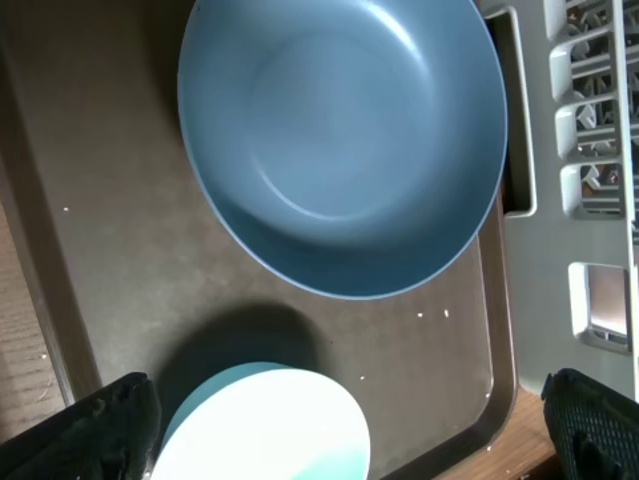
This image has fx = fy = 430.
Query: I'm wondering how far the spot at (191, 179) is from the spot at (0, 371). Answer in centimeters. Just the number.
Result: 12.9
Query: Which one is closer to the lens, the spot at (366, 59) or the spot at (527, 324), in this image?
Result: spot at (366, 59)
Query: Checking: how far is the spot at (350, 59) from my camera right now, in centimeters? Just the number.
Result: 27.3
Query: How much distance lies between the spot at (350, 59) and the spot at (68, 391), point to point, in centimeters? Just the number.
Result: 24.5
Query: distance camera the spot at (68, 391)
Answer in centimeters. Just the number.
Result: 22.5
Query: Estimate depth: the spot at (346, 276). Answer in centimeters. Just the number.
Result: 25.4
Query: What's the depth of the spot at (0, 371) in this frame, in centimeters? Just the number.
Result: 21.4
Query: What's the depth of the spot at (191, 179) in this frame, in centimeters? Just the number.
Result: 24.2
